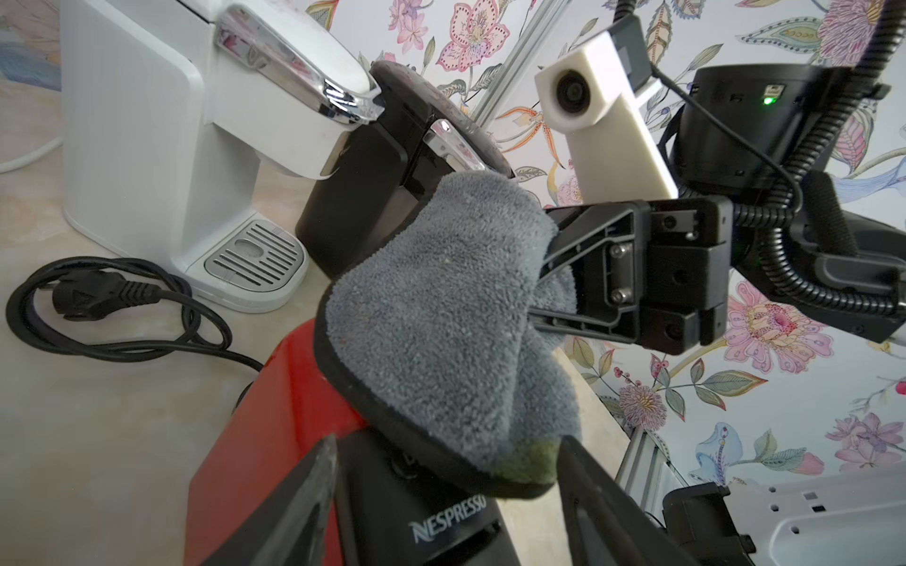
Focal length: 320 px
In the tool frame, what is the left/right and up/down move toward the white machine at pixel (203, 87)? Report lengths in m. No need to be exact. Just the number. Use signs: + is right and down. (-0.17, -0.10)
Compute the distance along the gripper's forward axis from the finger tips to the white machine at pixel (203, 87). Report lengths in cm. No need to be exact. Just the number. 18
